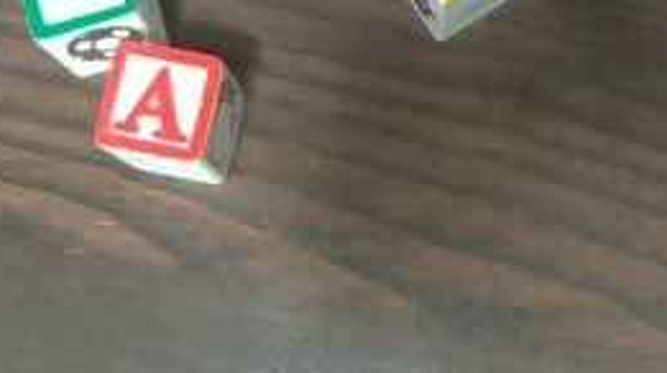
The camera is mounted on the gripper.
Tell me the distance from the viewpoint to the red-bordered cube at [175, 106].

The red-bordered cube at [175, 106] appears at a camera distance of 8.8 inches.

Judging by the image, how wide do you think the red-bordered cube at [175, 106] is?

The physical width of the red-bordered cube at [175, 106] comes out to 1.4 inches.

